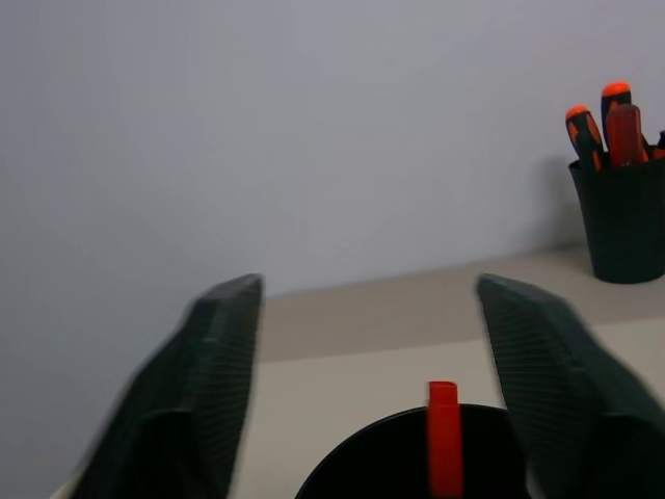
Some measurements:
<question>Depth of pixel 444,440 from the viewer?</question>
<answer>Roughly 14.4 centimetres</answer>
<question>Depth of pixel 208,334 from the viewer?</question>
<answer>Roughly 7.0 centimetres</answer>
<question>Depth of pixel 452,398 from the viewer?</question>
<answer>Roughly 14.9 centimetres</answer>
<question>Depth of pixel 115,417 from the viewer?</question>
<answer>Roughly 6.4 centimetres</answer>
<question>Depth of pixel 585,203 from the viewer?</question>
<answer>Roughly 41.8 centimetres</answer>
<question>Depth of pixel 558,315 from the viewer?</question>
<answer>Roughly 7.3 centimetres</answer>
